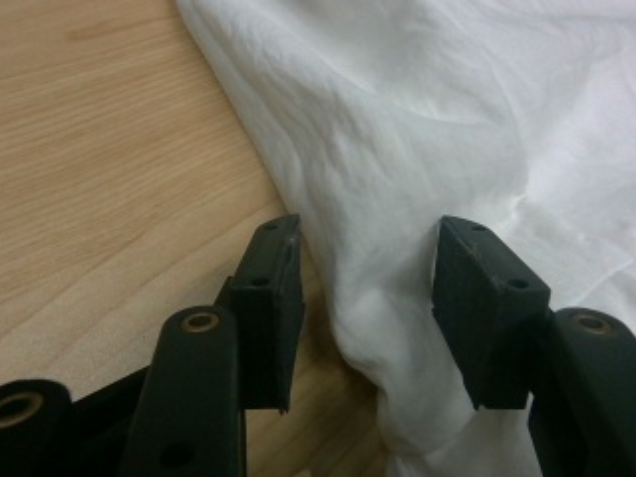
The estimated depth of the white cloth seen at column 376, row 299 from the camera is 9.8 cm.
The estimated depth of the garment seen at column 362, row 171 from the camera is 10.8 cm.
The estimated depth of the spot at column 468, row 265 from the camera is 8.1 cm.
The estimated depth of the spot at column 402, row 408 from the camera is 8.7 cm.
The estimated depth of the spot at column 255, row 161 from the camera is 13.7 cm.
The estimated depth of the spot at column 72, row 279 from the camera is 11.6 cm.
